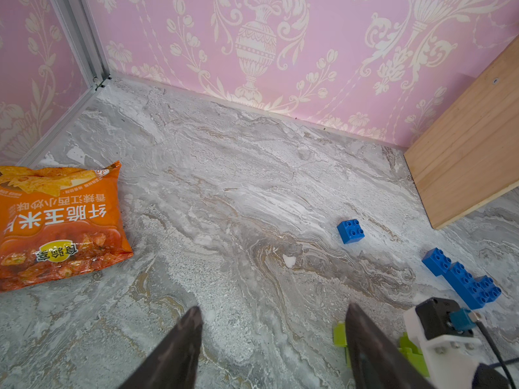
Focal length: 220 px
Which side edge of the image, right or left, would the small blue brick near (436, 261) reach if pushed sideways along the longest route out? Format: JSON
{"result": "left"}

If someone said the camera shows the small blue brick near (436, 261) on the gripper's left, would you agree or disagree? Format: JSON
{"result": "disagree"}

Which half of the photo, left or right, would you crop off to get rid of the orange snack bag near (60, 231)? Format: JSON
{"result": "left"}

